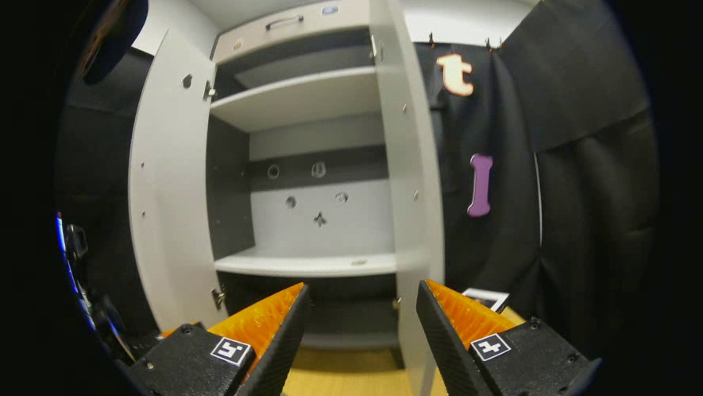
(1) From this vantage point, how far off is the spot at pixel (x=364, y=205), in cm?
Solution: 74.7 centimetres, roughly.
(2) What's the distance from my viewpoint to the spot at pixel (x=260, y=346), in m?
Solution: 0.077 metres, roughly.
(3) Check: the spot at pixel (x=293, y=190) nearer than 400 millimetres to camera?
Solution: No
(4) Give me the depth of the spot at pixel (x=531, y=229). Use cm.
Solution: Close to 87.1 centimetres.
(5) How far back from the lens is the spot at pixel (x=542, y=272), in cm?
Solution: It's 81.5 centimetres away.
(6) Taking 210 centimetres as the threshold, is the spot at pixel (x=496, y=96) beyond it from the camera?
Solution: No
